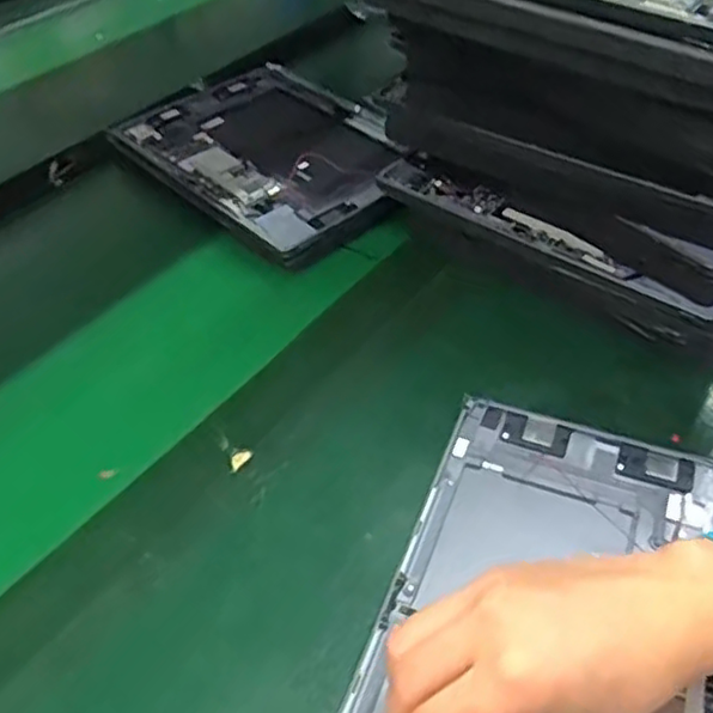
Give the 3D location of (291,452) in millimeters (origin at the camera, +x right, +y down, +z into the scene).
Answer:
(-37, 56, 440)

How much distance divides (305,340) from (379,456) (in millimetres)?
111

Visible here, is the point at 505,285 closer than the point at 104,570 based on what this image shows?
No

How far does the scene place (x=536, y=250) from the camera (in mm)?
469

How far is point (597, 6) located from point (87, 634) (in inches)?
15.40

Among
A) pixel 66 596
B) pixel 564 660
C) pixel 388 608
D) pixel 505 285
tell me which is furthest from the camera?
pixel 505 285

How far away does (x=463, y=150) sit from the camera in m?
0.488

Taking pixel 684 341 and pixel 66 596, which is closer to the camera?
pixel 66 596

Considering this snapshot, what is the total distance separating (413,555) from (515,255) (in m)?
0.212

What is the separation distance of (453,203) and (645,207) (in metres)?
0.133

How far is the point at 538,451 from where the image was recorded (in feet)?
1.336

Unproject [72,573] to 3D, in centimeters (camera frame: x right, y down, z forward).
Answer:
(-14.3, 11.0, 39.8)

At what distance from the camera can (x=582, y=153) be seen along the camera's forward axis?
42.4 centimetres

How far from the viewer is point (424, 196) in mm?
511

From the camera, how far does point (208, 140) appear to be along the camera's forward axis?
64.0cm

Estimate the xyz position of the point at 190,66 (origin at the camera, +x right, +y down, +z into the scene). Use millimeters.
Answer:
(-292, -517, 1323)

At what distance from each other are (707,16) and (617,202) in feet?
0.417

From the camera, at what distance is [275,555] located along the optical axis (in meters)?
0.394

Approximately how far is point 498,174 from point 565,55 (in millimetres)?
134

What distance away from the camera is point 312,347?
50.9 cm

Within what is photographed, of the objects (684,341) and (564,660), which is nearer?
(564,660)

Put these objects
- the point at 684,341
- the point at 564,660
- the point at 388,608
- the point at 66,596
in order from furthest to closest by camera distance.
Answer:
the point at 684,341
the point at 66,596
the point at 388,608
the point at 564,660

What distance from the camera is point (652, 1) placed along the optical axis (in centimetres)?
33.7
